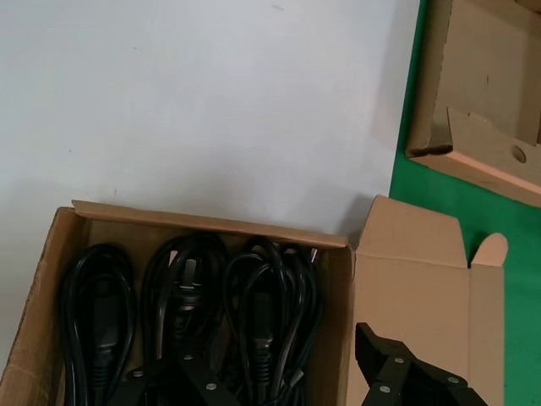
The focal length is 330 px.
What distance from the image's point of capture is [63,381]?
0.716 ft

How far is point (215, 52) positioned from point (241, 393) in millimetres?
263

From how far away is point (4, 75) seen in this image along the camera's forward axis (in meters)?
0.230

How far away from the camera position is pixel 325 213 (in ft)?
0.942

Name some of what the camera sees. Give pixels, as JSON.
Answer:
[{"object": "coiled cables", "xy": [182, 309]}]

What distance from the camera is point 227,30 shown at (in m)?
0.279

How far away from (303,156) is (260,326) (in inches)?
5.73

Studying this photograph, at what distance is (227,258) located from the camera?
0.240 metres

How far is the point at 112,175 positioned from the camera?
243mm

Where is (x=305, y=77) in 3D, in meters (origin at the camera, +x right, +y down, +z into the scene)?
(0.030, -0.114, 0.295)

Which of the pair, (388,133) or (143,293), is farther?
(388,133)

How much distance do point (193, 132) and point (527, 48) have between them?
408mm

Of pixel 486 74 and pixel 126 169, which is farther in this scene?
pixel 486 74

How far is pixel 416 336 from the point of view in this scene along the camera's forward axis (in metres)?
0.285

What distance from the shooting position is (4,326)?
0.215 metres

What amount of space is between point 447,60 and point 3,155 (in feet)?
1.346

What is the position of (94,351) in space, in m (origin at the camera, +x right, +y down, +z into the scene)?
(-0.109, 0.089, 0.200)

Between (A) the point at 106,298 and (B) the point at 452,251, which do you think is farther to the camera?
(B) the point at 452,251
